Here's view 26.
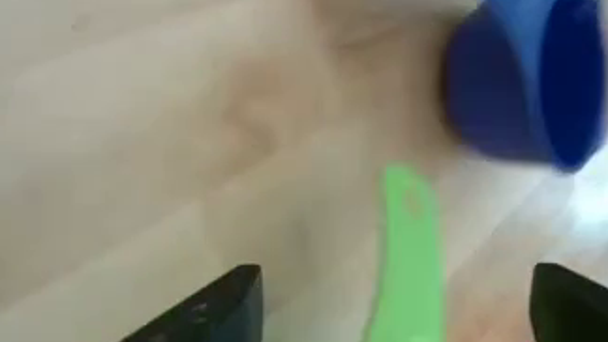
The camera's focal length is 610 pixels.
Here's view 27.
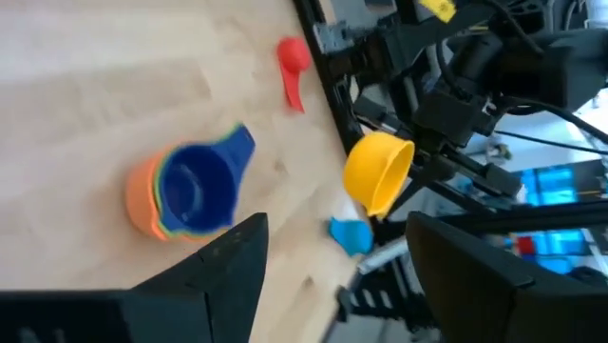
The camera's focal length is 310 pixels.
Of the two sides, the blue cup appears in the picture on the left.
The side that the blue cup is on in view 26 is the right.
